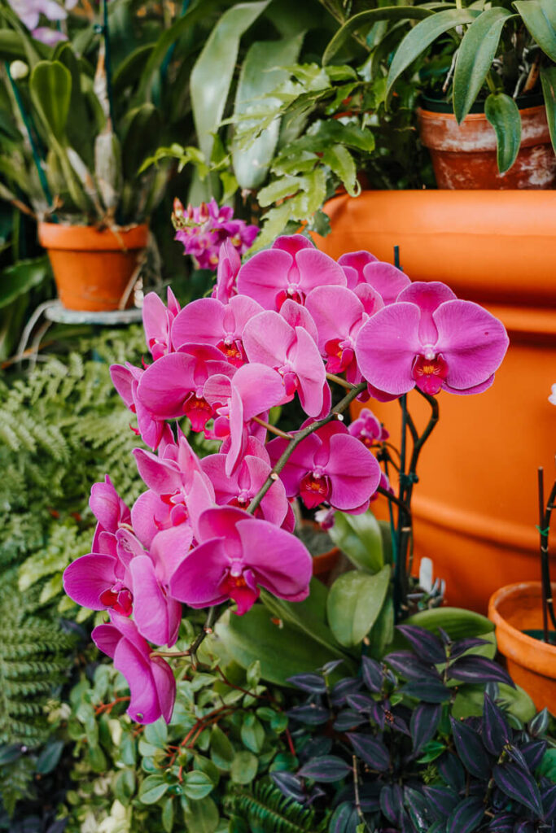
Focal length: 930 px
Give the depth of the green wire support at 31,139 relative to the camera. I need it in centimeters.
123.2 centimeters.
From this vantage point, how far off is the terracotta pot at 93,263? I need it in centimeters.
123.9 centimeters.
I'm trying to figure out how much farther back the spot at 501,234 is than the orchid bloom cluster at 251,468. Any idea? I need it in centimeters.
16.8 centimeters.
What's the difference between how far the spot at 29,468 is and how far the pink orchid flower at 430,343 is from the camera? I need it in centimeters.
42.4 centimeters.
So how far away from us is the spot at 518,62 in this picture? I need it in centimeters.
83.9 centimeters.
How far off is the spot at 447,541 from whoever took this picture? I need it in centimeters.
93.1 centimeters.
